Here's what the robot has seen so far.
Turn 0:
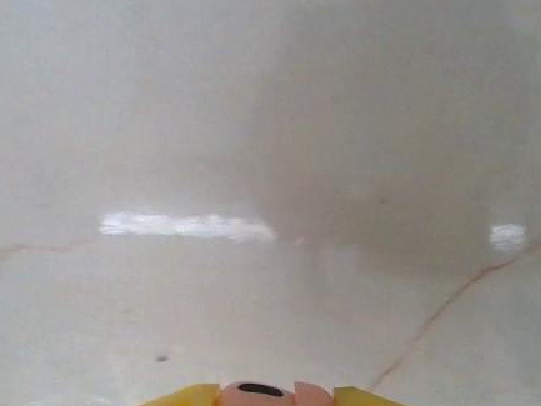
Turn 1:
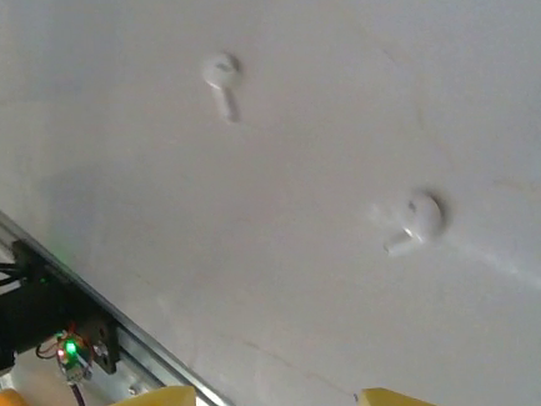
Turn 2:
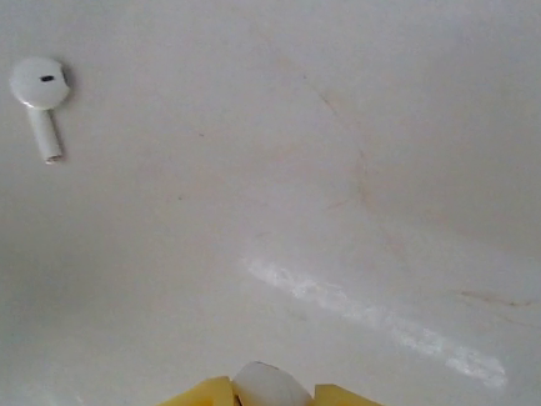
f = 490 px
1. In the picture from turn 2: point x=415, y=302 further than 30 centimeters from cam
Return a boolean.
false
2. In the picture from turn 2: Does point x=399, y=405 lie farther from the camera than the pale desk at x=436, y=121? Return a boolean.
true
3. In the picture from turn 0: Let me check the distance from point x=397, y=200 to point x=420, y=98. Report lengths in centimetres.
2.1
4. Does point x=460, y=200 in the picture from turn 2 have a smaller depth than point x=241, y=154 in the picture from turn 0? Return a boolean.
false
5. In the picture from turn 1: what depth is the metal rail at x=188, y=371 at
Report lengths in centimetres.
37.8
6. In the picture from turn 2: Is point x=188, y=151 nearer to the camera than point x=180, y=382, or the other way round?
point x=188, y=151
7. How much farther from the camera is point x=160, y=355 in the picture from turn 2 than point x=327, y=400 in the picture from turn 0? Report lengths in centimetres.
8.8
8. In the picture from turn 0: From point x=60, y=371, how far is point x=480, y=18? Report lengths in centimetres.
14.9
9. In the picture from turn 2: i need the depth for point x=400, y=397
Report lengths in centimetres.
14.2
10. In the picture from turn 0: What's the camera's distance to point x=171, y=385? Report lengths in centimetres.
14.3
